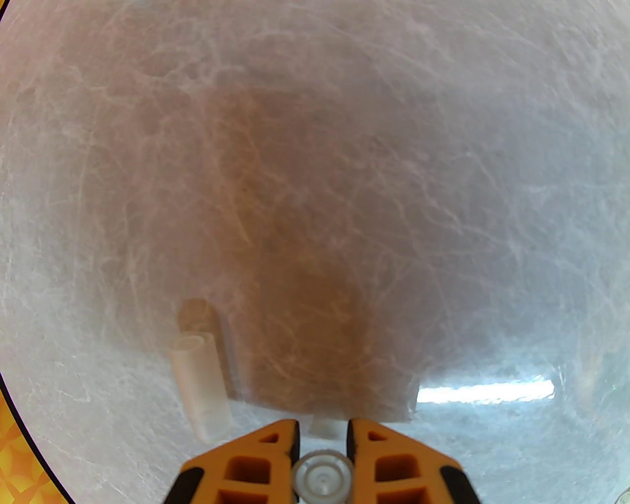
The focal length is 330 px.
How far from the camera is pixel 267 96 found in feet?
0.258

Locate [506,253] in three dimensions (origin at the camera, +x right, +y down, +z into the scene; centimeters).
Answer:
(5.2, -0.3, 7.9)

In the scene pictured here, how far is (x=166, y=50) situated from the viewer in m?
0.079

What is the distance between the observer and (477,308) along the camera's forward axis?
84 mm

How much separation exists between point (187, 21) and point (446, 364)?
5.25 inches

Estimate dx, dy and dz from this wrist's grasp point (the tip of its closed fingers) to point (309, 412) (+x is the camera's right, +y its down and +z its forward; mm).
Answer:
(4, 2, 8)

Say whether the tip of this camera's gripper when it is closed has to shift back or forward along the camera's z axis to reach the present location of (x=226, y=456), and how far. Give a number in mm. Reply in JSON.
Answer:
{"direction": "back", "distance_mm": 26}

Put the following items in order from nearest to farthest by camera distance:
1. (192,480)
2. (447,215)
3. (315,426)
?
(192,480), (447,215), (315,426)

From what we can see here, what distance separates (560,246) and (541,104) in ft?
0.136

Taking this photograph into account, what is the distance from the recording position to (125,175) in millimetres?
91

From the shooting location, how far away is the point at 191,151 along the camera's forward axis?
0.085 metres

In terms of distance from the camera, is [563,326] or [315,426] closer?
[563,326]

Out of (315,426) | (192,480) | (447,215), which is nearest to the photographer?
(192,480)

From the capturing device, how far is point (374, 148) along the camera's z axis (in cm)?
7.8

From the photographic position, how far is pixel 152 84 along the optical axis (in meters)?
0.082

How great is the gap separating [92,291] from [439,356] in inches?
4.85

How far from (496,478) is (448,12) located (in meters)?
0.168

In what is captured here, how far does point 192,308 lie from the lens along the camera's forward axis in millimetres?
97

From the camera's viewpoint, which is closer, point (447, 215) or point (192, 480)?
point (192, 480)

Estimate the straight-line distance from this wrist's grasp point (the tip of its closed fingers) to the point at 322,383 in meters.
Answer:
0.013

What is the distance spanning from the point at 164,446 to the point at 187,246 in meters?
0.094

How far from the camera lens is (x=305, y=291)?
90 millimetres

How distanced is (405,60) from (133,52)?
8.8cm

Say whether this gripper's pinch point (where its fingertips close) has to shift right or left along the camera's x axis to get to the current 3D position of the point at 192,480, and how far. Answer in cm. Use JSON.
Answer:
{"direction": "left", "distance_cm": 2.1}

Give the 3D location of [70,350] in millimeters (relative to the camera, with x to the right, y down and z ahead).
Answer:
(-112, 39, 116)

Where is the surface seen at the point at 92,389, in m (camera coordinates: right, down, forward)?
(-0.104, 0.058, 0.119)
